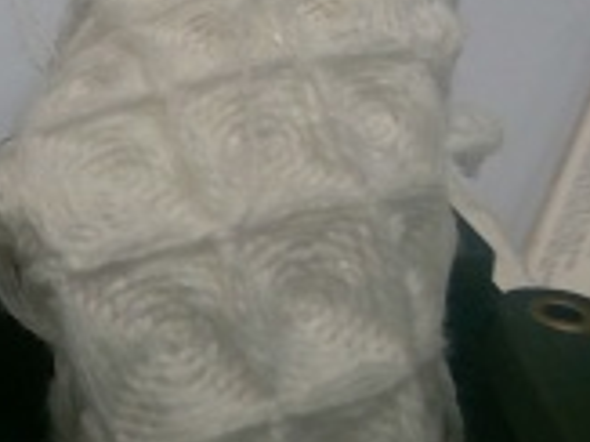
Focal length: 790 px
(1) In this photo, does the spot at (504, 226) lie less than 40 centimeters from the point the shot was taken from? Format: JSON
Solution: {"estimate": true}
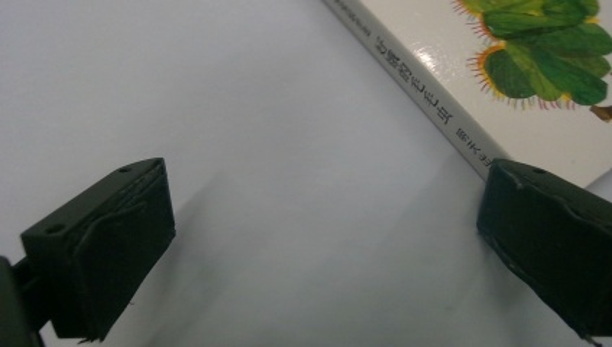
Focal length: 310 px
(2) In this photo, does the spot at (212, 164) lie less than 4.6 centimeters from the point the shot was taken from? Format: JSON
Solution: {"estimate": false}
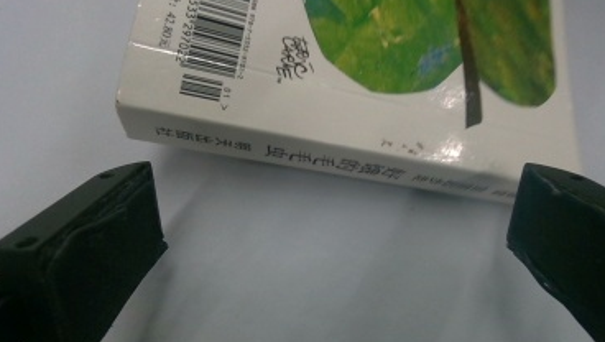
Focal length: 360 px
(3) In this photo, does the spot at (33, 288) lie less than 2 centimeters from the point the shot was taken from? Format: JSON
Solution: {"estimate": false}
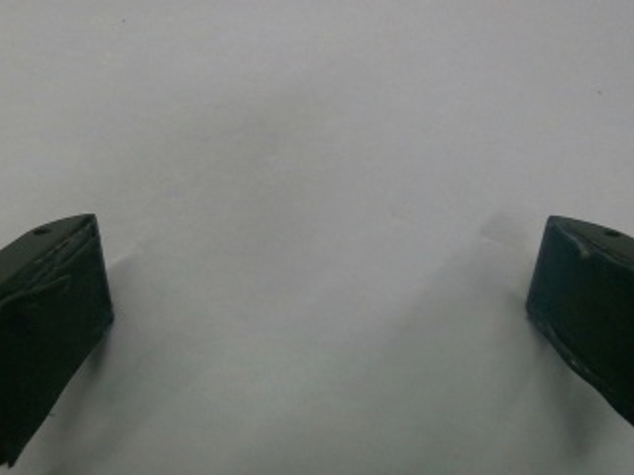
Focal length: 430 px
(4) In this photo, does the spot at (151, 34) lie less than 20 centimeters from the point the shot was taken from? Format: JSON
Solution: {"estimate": true}
